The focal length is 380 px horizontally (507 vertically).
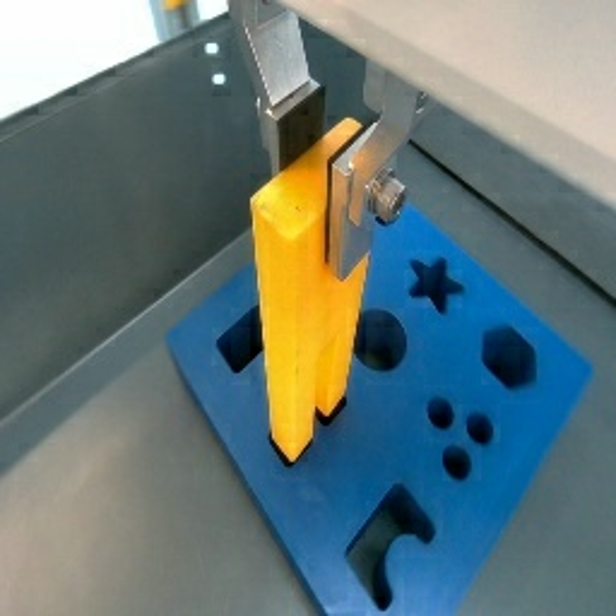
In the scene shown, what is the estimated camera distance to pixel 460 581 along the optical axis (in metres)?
0.211

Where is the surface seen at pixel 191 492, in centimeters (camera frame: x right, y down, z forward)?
(-8.3, 10.4, 28.2)

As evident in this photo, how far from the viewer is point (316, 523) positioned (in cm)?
22.6

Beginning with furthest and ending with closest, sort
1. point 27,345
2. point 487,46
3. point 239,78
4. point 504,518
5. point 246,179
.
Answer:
point 246,179
point 239,78
point 27,345
point 504,518
point 487,46

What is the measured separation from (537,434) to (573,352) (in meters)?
0.067

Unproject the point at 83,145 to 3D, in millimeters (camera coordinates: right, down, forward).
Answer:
(-164, -91, 279)

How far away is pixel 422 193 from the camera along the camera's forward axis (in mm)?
432

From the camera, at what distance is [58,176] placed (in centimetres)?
27.4

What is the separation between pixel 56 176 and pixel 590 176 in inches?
12.45

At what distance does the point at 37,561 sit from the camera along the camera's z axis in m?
0.259

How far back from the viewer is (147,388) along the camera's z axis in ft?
1.049

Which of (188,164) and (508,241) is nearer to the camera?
(188,164)

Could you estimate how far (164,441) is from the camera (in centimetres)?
29.9

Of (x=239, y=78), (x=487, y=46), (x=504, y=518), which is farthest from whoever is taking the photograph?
(x=239, y=78)

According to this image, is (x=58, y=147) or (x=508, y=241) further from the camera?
(x=508, y=241)

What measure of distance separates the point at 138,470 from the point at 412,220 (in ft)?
0.918

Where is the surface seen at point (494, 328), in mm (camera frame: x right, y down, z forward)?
(150, 12, 290)

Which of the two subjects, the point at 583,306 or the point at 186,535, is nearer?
the point at 186,535

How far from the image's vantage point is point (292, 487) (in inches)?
9.26

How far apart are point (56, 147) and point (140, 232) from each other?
3.15 inches

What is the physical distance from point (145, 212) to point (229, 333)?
117 millimetres

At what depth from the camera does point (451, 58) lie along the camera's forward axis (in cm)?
6.8

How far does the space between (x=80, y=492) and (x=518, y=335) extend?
34.6 centimetres
